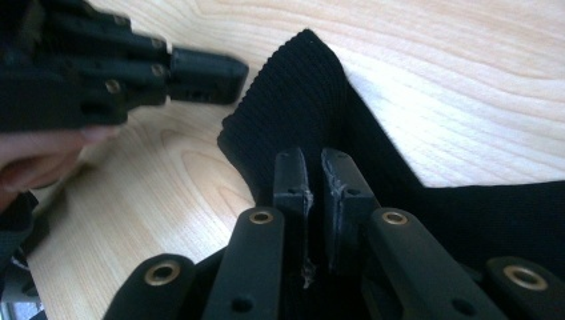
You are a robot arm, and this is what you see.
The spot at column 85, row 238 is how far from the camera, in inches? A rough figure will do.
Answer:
Somewhere near 7 in.
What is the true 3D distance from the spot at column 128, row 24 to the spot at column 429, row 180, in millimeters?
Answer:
Best guess: 171 mm.
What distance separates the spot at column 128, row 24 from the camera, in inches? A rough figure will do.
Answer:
That's 6 in.
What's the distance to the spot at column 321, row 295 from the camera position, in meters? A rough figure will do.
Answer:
Depth: 0.08 m.
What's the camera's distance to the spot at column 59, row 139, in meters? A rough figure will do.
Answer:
It's 0.12 m away.
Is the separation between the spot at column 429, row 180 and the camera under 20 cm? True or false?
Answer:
True.
